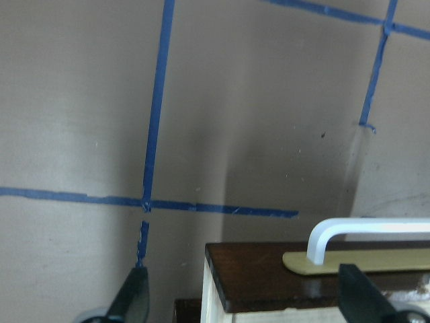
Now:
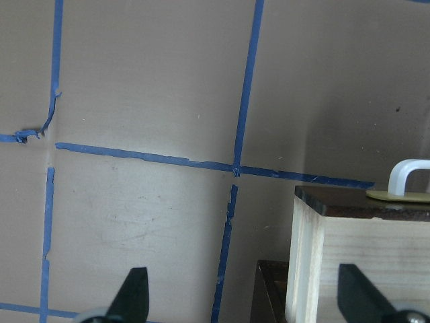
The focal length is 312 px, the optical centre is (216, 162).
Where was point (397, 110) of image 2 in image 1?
[322, 136]
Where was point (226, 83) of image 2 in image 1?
[131, 103]
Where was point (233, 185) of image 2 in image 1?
[143, 221]
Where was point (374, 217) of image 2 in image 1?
[287, 308]
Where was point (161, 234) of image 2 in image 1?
[56, 282]
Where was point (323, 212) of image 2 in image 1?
[226, 309]
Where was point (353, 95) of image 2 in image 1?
[277, 119]
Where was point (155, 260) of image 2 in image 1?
[51, 311]
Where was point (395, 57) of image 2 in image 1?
[321, 79]
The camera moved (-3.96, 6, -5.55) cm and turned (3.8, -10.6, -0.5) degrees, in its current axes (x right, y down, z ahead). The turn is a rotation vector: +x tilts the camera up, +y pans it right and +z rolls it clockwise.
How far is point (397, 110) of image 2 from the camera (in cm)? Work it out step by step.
Same point in image 1: (322, 136)
Lens distortion: small
Without the rotation = (322, 136) rotated by (-3.8, 10.6, 0.5) degrees = (391, 157)
Parallax in y = 157 - 110 = 47 px
Pixels from centre = 157 - 162 = -5 px
Depth = (focal length × move down - pixels from centre × move ahead) / parallax = (312 × 6 - (-5) × (-5.55)) / 47 = (1872 - 27.75) / 47 = 1844.25 / 47 = 39.2 cm
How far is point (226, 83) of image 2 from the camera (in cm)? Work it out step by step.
Same point in image 1: (131, 103)
Lens distortion: small
Without the rotation = (131, 103) rotated by (-3.8, 10.6, 0.5) degrees = (192, 125)
Parallax in y = 125 - 83 = 42 px
Pixels from centre = 125 - 162 = -37 px
Depth = (focal length × move down - pixels from centre × move ahead) / parallax = (312 × 6 - (-37) × (-5.55)) / 42 = (1872 - 205.35) / 42 = 1666.65 / 42 = 39.7 cm
